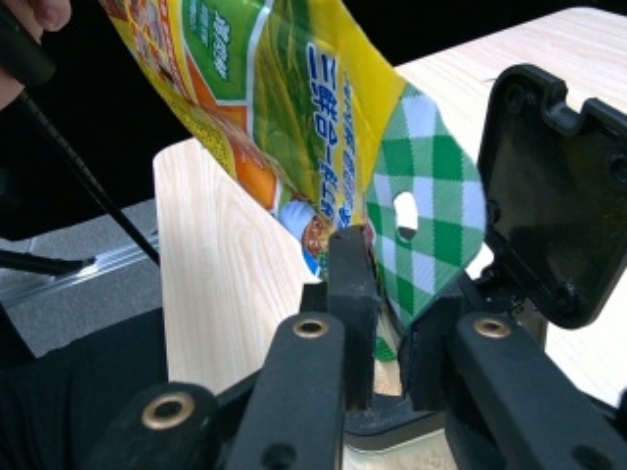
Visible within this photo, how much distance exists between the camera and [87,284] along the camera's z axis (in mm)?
1315

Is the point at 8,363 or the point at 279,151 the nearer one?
the point at 279,151

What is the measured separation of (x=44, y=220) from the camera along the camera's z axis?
1.38 m

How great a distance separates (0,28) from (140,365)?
26.5cm

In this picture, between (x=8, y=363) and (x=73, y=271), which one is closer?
(x=8, y=363)

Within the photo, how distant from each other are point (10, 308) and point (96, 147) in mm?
548

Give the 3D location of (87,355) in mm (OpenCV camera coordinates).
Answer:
(-205, 110, 400)

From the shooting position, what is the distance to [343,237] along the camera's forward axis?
0.10 m

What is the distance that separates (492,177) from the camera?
166mm

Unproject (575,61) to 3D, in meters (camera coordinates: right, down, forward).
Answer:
(0.288, -0.191, 0.447)

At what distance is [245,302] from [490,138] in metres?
0.21

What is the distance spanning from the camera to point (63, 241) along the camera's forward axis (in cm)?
149.3

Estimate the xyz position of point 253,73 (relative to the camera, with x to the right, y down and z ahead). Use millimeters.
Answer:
(-18, -51, 134)

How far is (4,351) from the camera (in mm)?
480

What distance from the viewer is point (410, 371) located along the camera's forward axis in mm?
80

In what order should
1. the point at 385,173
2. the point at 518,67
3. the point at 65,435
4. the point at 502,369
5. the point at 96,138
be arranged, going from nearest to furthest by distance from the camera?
the point at 502,369 → the point at 385,173 → the point at 518,67 → the point at 65,435 → the point at 96,138

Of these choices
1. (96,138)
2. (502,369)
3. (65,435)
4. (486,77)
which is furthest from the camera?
(96,138)

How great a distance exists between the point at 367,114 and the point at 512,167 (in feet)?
0.30

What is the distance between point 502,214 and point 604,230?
52 millimetres

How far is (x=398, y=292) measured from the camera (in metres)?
0.08

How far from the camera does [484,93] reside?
17.39 inches

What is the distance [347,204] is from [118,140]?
1.31 meters

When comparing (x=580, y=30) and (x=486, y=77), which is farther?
(x=580, y=30)
